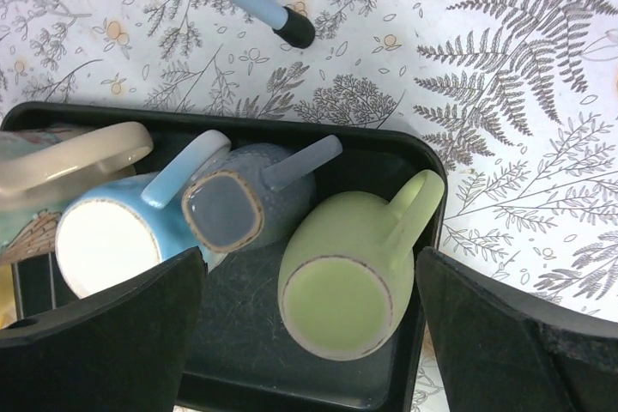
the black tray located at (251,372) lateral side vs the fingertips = Left
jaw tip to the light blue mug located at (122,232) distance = 12.2 cm
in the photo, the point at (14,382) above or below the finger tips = Below
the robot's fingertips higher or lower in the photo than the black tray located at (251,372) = Higher
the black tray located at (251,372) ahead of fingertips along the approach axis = 1.5 cm
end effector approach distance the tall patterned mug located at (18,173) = 6.3 cm
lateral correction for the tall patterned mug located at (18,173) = Left
